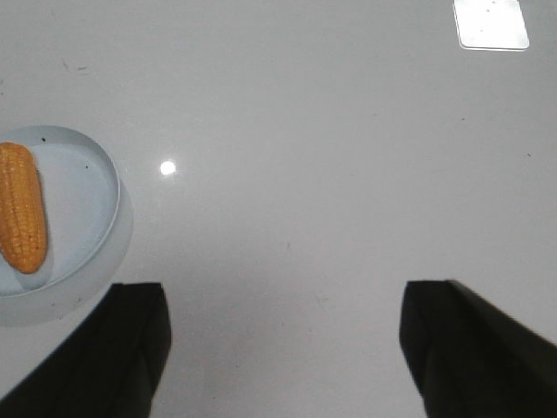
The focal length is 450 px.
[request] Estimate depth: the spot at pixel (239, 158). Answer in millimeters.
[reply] approximately 486 millimeters
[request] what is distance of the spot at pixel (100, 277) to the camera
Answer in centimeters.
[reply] approximately 42.9 centimeters
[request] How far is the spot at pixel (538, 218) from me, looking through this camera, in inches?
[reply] approximately 18.2 inches
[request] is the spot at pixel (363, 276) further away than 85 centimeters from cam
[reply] no
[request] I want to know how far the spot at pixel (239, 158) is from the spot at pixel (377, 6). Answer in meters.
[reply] approximately 0.286 meters
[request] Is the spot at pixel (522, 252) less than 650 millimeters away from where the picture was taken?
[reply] yes
